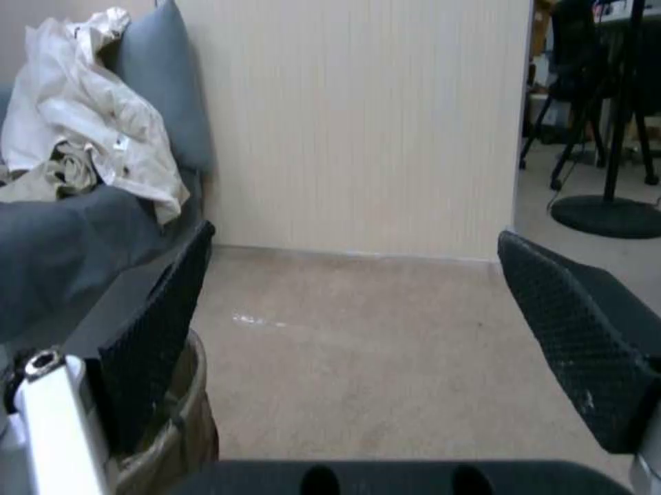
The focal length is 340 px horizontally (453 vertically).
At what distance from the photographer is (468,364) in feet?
2.563

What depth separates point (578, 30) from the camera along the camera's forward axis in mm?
1904

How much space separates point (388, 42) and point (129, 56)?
88.8 cm

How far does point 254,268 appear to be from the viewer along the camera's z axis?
1253 mm

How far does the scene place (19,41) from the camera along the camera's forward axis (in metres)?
1.521

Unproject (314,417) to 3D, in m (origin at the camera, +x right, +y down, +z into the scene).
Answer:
(-0.035, 0.262, 0.681)

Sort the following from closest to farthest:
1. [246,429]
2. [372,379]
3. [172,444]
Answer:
[172,444] → [246,429] → [372,379]

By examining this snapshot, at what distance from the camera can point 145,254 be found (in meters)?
1.079

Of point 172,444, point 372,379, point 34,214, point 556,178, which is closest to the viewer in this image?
point 172,444

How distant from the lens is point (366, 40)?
110.9 centimetres

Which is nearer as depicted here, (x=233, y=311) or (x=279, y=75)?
(x=233, y=311)

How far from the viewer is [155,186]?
1.078 m

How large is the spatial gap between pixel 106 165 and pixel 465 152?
114.8 centimetres

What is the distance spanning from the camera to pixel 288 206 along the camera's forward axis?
131.9cm

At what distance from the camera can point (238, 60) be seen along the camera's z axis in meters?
1.227

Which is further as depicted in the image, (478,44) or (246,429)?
(478,44)

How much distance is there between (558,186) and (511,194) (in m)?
0.979

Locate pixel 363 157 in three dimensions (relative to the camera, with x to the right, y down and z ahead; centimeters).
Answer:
(11.4, -23.6, 120.1)

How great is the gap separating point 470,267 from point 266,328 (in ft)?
2.336

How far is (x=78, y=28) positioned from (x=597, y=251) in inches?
77.37

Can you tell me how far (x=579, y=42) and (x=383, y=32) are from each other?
150.9cm

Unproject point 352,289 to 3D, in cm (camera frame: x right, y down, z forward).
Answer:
(6.8, 10.6, 109.1)

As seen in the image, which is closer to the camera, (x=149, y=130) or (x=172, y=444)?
(x=172, y=444)
